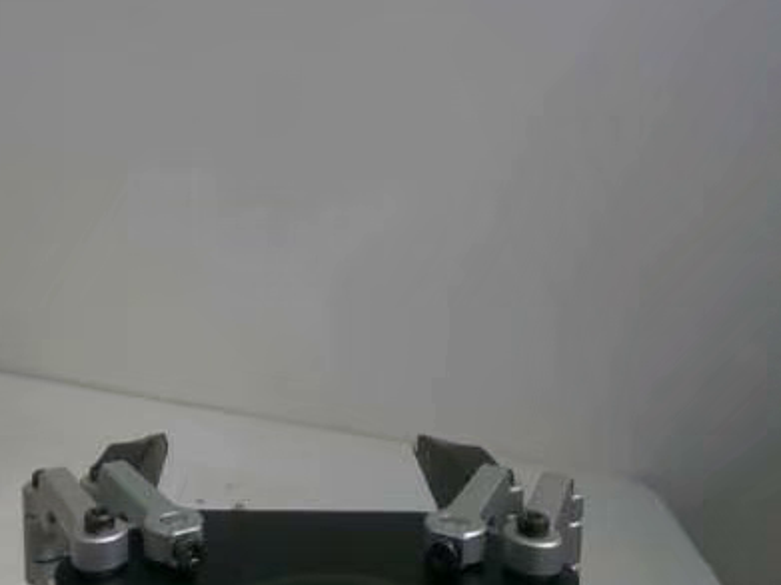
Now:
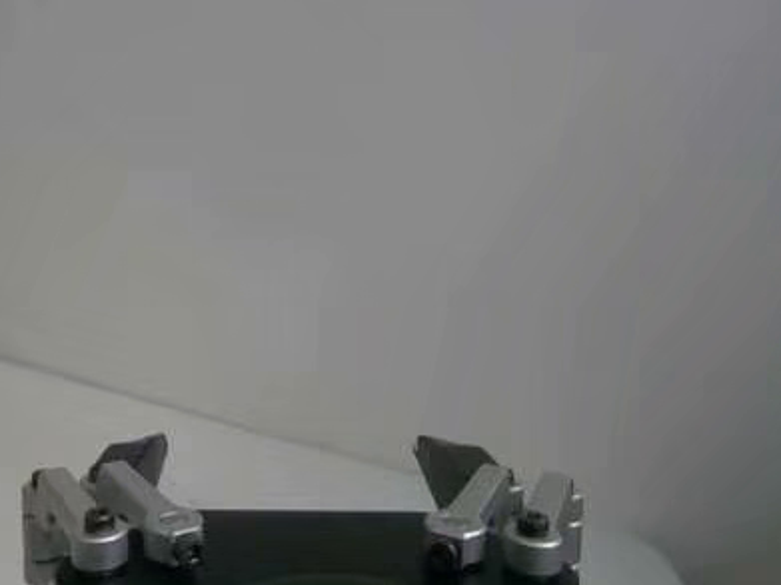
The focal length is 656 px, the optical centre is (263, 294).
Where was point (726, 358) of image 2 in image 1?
[697, 314]
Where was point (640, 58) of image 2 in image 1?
[588, 54]
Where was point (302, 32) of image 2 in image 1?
[286, 60]
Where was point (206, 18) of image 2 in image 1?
[200, 56]
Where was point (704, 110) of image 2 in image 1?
[650, 95]
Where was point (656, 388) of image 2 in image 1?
[637, 347]
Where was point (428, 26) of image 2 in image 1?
[398, 44]
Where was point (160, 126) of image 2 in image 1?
[168, 155]
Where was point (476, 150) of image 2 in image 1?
[452, 149]
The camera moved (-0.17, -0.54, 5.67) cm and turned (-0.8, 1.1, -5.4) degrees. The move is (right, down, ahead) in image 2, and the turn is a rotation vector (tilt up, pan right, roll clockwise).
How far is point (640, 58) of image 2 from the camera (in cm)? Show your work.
In image 1: (588, 54)
Lens distortion: small
Without the rotation = (588, 54) rotated by (0.8, -1.1, 5.4) degrees = (595, 77)
Disparity in x = 595 − 640 = -45 px
Pixels from centre = 595 − 263 = 332 px
Depth = (focal length × move right − pixels from centre × move ahead) ÷ disparity = (656 × (-0.17) − 332 × 5.67) ÷ (-45) = (-111.52 − 1882.44) ÷ (-45) = -1993.96 ÷ (-45) = 44.3 cm
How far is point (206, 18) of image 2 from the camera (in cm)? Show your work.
In image 1: (200, 56)
Lens distortion: small
Without the rotation = (200, 56) rotated by (0.8, -1.1, 5.4) degrees = (210, 40)
Disparity in y = 40 − 18 = 22 px
Pixels from centre = 40 − 294 = -254 px
Depth = (focal length × move down − pixels from centre × move ahead) ÷ disparity = (656 × (-0.54) − (-254) × 5.67) ÷ 22 = (-354.24 − (-1440.18)) ÷ 22 = 1085.94 ÷ 22 = 49.4 cm
